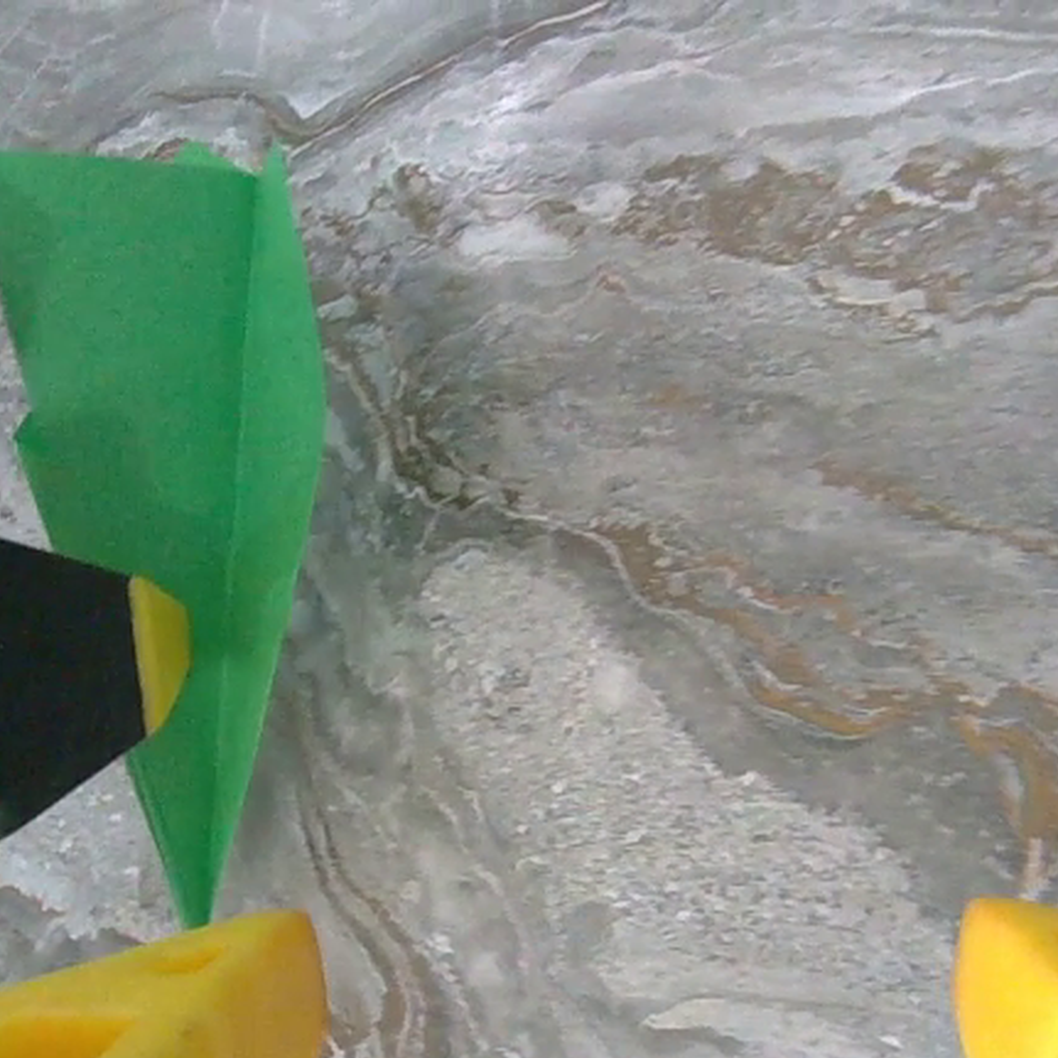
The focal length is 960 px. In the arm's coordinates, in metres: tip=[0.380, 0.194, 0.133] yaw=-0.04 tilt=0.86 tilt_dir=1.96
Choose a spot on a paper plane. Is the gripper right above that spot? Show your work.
Paper plane: pixel (173, 418)
Spot straight below the gripper: (888, 924)
Offset right in the image ≈ -0.146 m
Offset up in the image ≈ 0.118 m
Image right, in the arm's axes = (cos(yaw), sin(yaw)) = (cos(-0.04), sin(-0.04)) = (0.999, -0.040)
Image up, in the arm's axes = (-sin(yaw), cos(yaw)) = (0.040, 0.999)
Move = offset right × image right + offset up × image up = -0.146 × (0.999, -0.040) + 0.118 × (0.040, 0.999) = (-0.141, 0.124) m
New position = tip + move = (0.380, 0.194) + (-0.141, 0.124) = (0.239, 0.318) m
Length of the move = √((-0.141)² + 0.124²) = 0.188 m
Lined up (within 0.02 m)? 0.188 ≥ 0.02, so no
